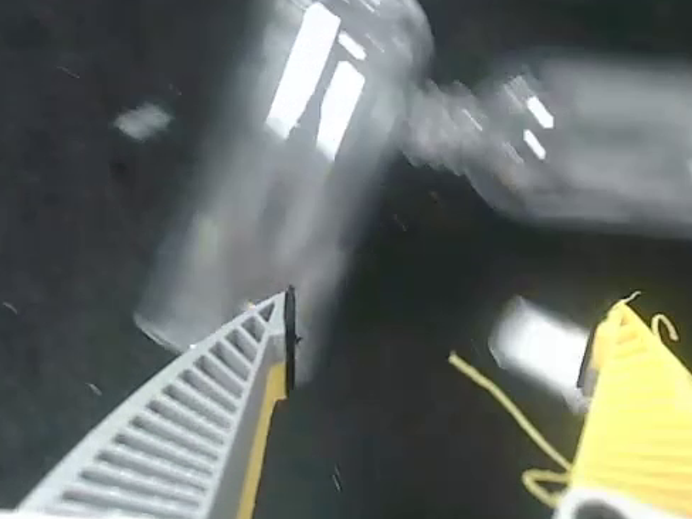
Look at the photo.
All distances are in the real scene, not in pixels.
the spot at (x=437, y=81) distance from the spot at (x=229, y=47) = 58 millimetres
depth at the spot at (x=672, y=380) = 108 millimetres
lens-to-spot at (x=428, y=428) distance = 184 millimetres
